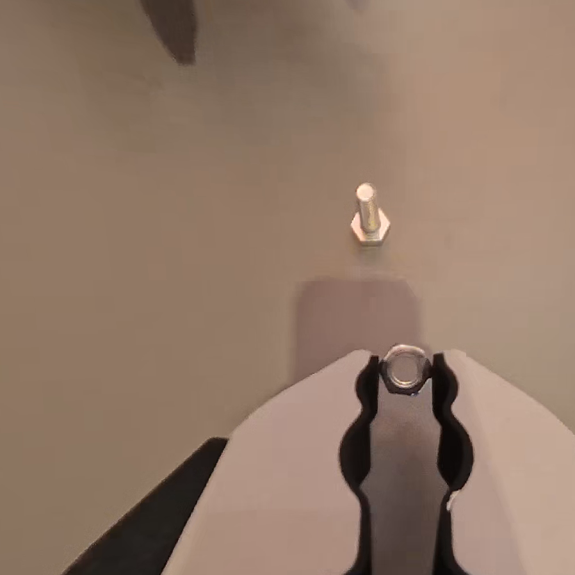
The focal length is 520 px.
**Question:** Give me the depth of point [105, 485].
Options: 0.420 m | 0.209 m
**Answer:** 0.209 m

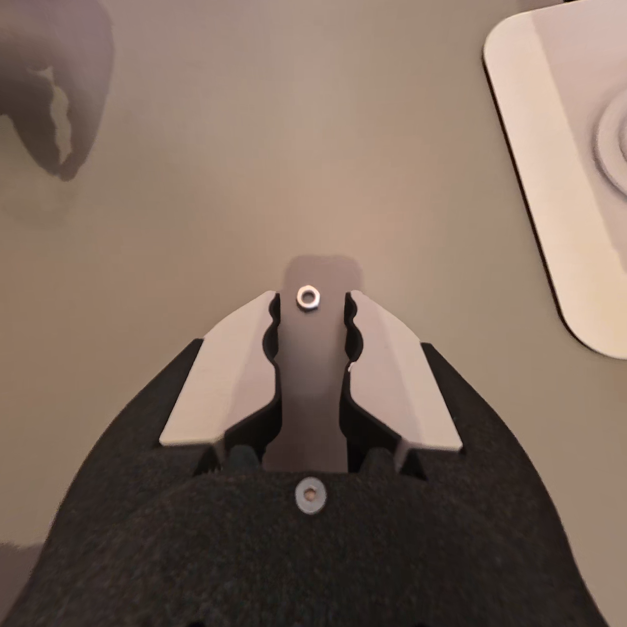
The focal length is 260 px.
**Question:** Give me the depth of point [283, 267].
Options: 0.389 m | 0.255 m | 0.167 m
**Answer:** 0.167 m

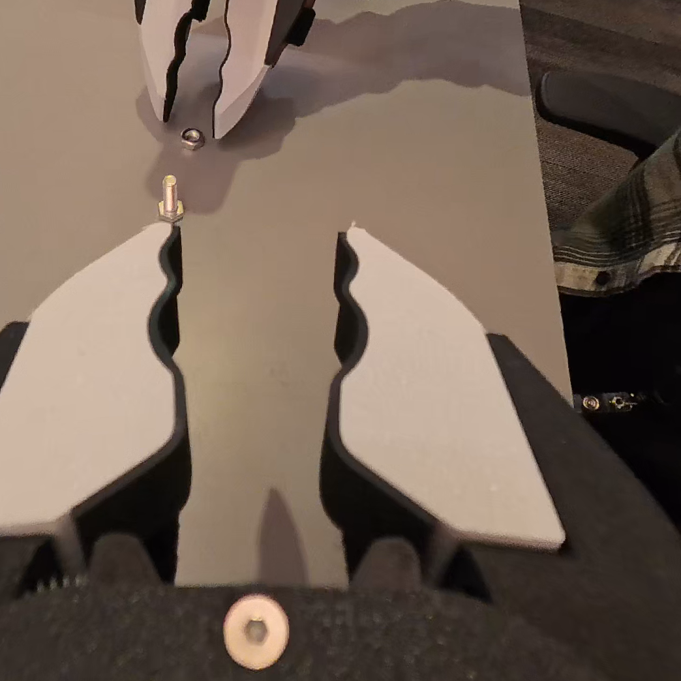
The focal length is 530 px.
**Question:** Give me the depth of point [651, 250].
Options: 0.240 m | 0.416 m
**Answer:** 0.416 m

